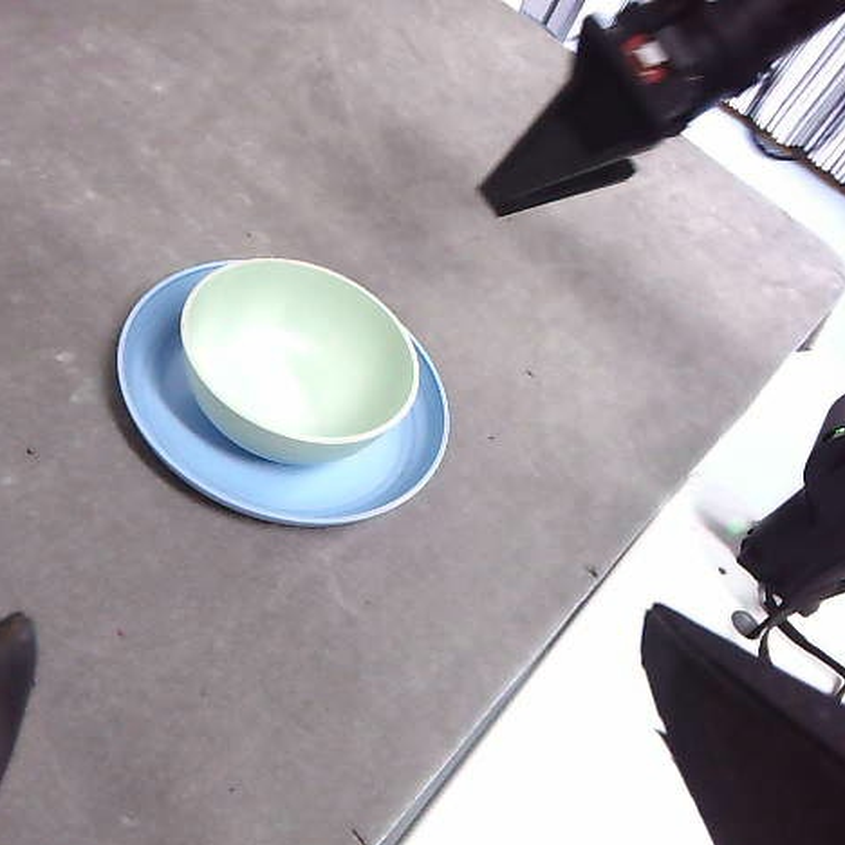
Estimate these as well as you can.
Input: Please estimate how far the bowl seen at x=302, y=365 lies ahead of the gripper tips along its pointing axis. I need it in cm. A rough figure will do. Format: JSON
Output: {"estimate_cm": 40}
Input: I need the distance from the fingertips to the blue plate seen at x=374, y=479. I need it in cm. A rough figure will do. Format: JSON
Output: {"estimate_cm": 35}
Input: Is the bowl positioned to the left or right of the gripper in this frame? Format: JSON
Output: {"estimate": "left"}
